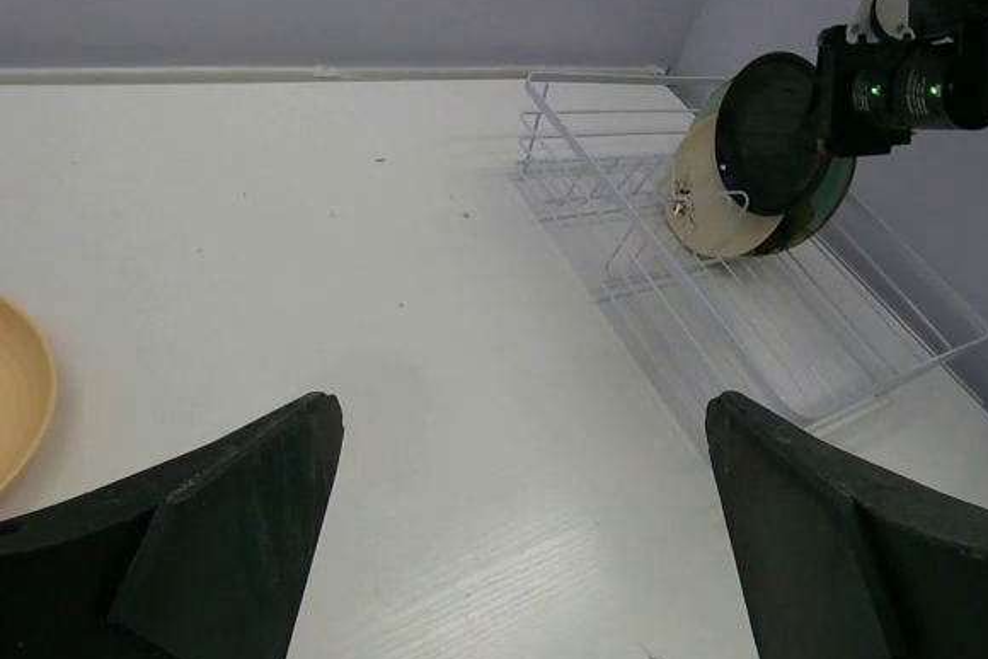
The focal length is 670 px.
Measured at the fingertips, my distance to the plate near (28, 370) is 383 mm.
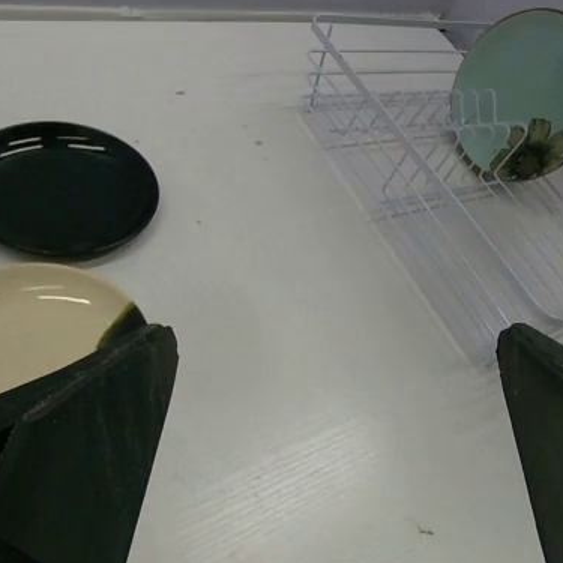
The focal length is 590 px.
Measured at the fingertips, my distance to the black plate near (63, 189) is 416 mm.
